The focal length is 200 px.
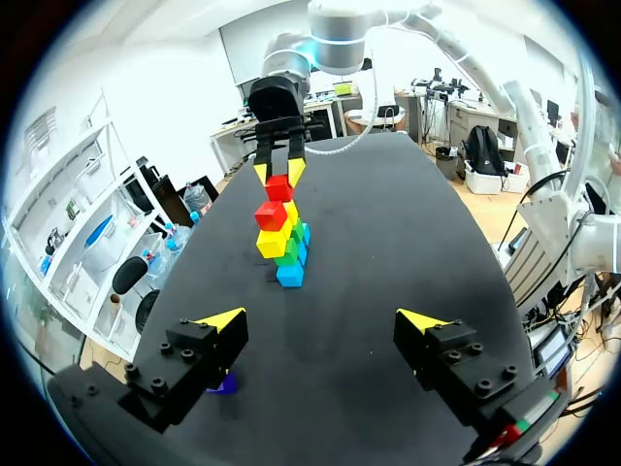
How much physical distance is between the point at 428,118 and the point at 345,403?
114.18 inches

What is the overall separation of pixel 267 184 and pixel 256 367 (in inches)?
9.84

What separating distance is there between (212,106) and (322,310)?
3.282 m

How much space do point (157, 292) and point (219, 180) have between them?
7.404 ft

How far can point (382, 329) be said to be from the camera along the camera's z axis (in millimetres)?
233

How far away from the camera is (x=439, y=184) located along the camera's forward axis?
1.393ft

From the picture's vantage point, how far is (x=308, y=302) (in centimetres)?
28.6

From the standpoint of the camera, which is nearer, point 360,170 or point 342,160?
point 360,170

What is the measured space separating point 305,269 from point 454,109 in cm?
217.0

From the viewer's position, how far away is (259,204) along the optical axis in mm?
517

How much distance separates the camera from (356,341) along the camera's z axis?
0.230m

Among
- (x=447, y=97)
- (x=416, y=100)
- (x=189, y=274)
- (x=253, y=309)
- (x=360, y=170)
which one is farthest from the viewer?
(x=416, y=100)

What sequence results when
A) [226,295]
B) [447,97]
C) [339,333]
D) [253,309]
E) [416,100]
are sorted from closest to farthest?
[339,333] < [253,309] < [226,295] < [447,97] < [416,100]

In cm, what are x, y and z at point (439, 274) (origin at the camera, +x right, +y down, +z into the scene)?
(18.0, 5.6, 26.8)

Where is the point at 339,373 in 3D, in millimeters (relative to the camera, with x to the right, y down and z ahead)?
(23, 162, 204)

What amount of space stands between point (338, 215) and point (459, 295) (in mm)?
275

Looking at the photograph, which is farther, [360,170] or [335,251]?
[360,170]

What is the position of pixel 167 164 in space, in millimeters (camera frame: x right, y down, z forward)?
(-1814, -868, 1824)

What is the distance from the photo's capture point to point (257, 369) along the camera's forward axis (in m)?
0.221

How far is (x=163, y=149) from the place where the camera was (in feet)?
5.648

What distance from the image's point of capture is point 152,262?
1.078m

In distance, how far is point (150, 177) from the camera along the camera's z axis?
142.6cm

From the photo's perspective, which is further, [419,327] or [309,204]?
[309,204]
